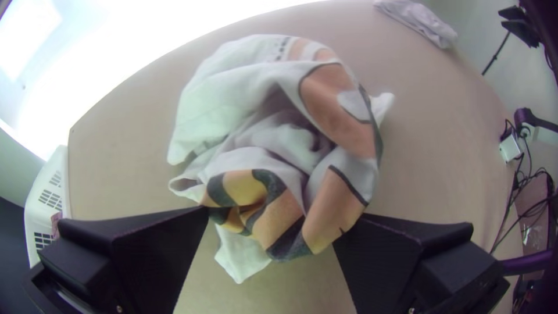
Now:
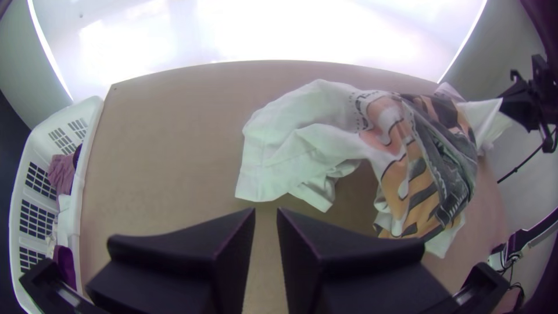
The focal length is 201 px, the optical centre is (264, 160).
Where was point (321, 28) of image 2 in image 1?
out of view
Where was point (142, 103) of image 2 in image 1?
[94, 131]
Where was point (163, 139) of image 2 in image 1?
[116, 151]
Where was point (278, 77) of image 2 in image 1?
[200, 51]
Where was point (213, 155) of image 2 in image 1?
[157, 143]
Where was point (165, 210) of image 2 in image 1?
[132, 209]
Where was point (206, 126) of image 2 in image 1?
[146, 122]
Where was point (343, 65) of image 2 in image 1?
[263, 14]
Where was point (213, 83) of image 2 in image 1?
[144, 84]
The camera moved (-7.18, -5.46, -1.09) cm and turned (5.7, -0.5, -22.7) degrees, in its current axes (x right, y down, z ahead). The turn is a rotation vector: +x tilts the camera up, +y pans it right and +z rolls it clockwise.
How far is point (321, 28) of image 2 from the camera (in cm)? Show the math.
In image 1: out of view, so can't triangulate
Depth ≈ 56.8 cm
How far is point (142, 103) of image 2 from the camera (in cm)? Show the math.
In image 1: (94, 131)
Lens distortion: too large to triangulate
Depth ≈ 34.5 cm
